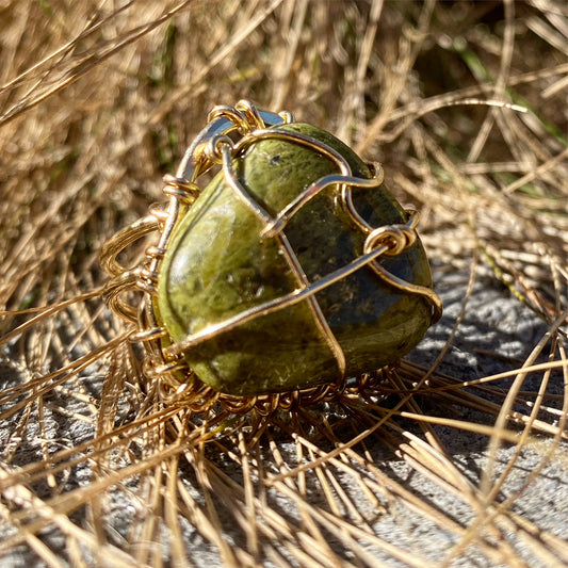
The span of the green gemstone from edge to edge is two centimetres.
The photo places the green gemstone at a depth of ten centimetres.
